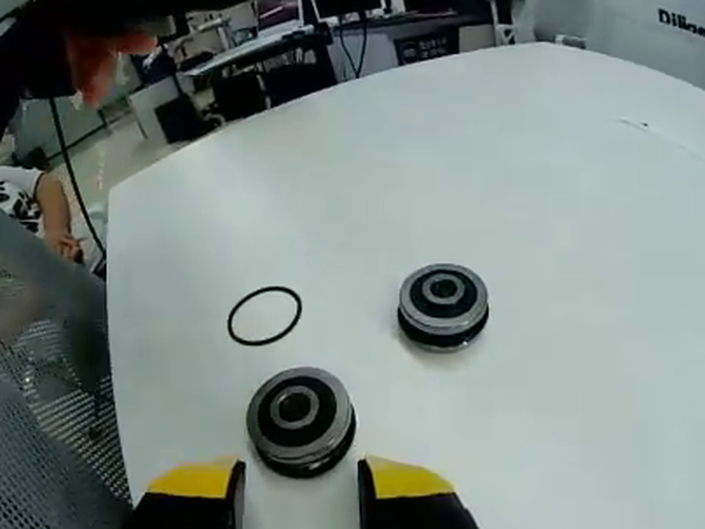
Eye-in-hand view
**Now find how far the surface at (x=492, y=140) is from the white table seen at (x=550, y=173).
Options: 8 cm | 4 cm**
8 cm

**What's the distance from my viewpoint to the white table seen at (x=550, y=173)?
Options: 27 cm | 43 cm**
27 cm

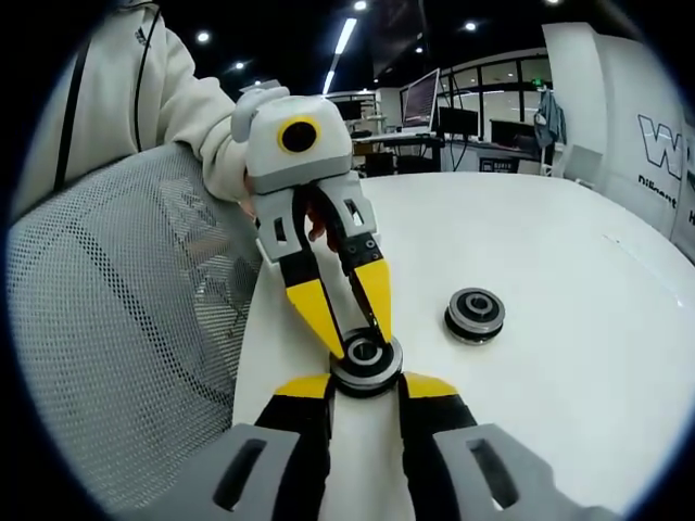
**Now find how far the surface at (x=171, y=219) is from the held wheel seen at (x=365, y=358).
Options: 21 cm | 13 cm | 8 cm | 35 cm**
21 cm

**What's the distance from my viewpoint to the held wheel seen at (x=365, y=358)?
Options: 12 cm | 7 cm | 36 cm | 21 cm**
12 cm

